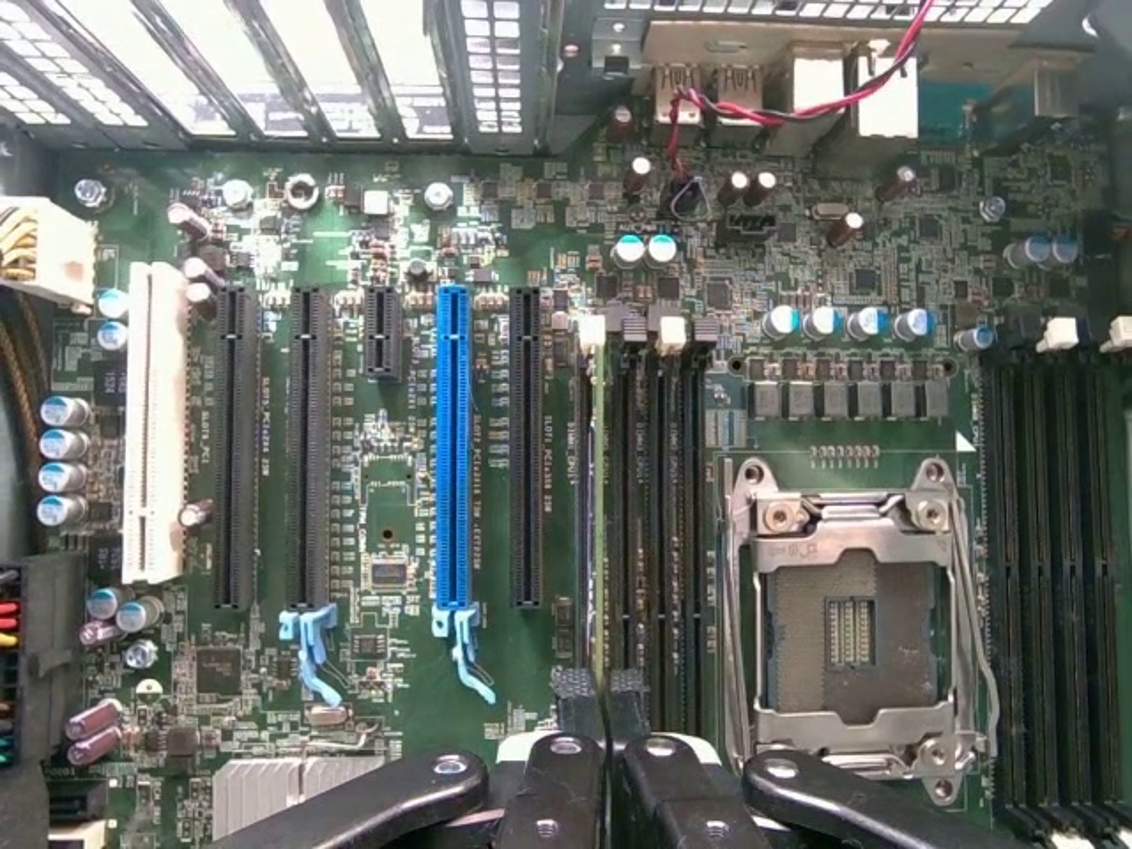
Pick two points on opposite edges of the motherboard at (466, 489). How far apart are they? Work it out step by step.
Physical size ≈ 30.8 cm
Endpoints: (50, 501), (1105, 471)
Size in pixels = √((1105 − 50)² + (501 − 471)²) = 1055 px
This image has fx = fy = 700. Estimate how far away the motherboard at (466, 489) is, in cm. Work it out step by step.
Depth = focal length × physical size ÷ size in pixels = 700 × 30.8 ÷ 1055 = 20.4 cm
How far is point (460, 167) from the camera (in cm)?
20.8
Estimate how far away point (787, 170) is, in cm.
21.3
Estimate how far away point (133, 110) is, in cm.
18.1
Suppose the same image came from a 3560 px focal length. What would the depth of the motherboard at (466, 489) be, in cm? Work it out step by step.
Depth = focal length × physical size ÷ size in pixels = 3560 × 30.8 ÷ 1055 = 103.9 cm
